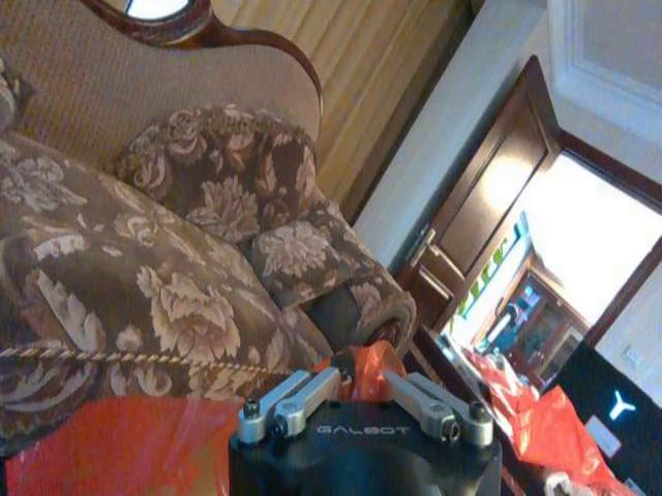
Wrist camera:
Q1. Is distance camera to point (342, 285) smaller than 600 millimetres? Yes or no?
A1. no

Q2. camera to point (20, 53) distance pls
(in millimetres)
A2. 1004 millimetres

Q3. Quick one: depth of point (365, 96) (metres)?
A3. 2.906 metres

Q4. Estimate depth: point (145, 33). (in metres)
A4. 1.304 metres

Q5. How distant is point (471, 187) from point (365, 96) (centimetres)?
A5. 108.4 centimetres

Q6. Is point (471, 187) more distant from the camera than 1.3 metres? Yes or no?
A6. yes

